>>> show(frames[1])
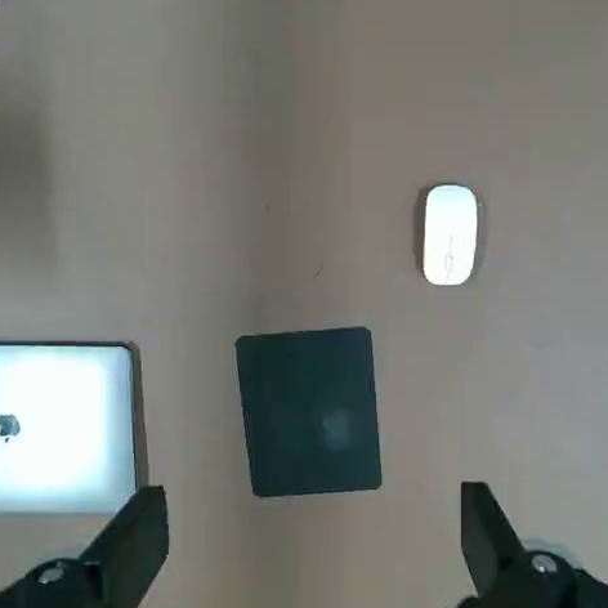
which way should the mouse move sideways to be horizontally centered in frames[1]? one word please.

left

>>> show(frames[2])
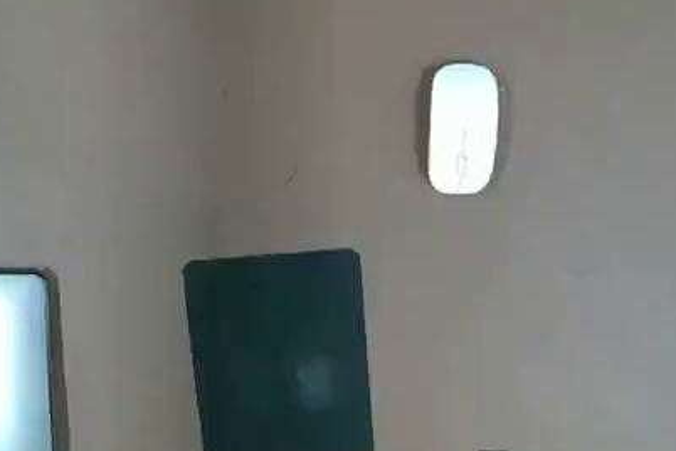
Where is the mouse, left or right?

right

